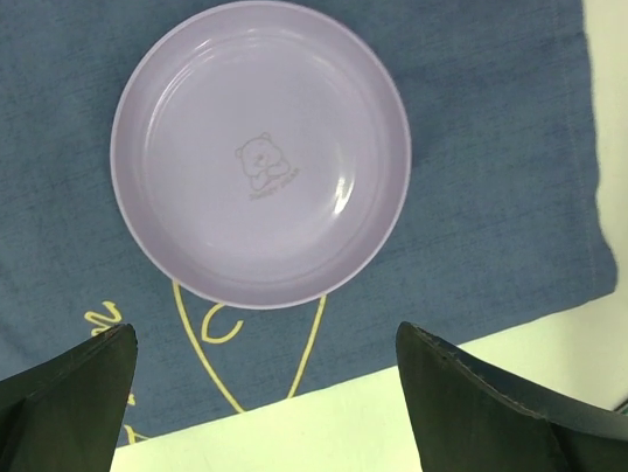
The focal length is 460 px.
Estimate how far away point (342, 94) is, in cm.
31.6
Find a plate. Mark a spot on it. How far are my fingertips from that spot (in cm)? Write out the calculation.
Where the fingertips would meet: pixel (264, 336), depth ≈ 14.9 cm
Plate: pixel (262, 154), depth ≈ 32.3 cm
Forward = object depth - fingertip depth = 32.3 - 14.9 = 17.4 cm
Right of the fingertips ≈ -0.1 cm
Down from the fingertips ≈ -10.6 cm
Distance = √(forward² + right² + down²) = √(17.4² + (-0.1)² + (-10.6)²) = 20.4 cm
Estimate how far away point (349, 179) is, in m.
0.328
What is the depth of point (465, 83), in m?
0.322
